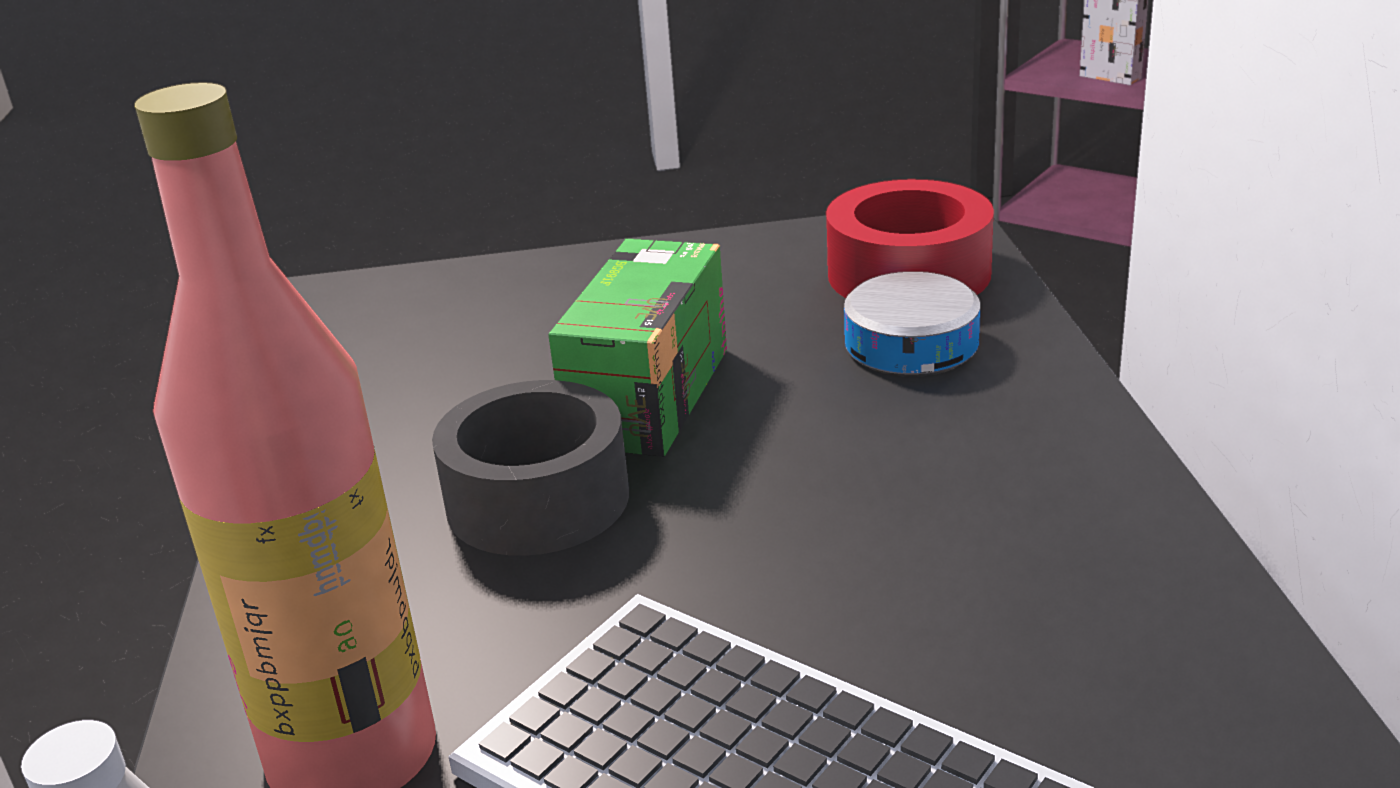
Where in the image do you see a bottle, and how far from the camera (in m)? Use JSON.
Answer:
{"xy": [279, 480], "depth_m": 0.525}

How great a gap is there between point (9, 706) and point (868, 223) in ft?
3.854

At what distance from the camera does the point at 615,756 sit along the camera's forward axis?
0.602 meters

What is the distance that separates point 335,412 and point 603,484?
0.245 metres

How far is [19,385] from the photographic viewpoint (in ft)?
7.475

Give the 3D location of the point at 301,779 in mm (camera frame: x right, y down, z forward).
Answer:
(-167, 162, 599)

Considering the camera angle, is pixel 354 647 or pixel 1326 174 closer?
pixel 354 647

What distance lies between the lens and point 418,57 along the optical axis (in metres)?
3.685

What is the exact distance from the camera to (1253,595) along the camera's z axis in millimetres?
686

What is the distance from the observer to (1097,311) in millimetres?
2240

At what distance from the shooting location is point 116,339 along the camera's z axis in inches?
94.34

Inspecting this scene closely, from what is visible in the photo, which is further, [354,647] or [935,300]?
[935,300]

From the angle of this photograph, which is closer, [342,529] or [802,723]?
[342,529]

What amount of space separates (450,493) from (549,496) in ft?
0.190

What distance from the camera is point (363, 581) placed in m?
0.565

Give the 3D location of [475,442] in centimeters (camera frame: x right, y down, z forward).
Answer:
(-12.6, 2.7, 80.1)

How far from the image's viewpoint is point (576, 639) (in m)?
0.693

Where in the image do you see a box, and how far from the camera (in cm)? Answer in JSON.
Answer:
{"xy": [647, 336], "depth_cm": 79.5}

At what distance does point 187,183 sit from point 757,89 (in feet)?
9.435
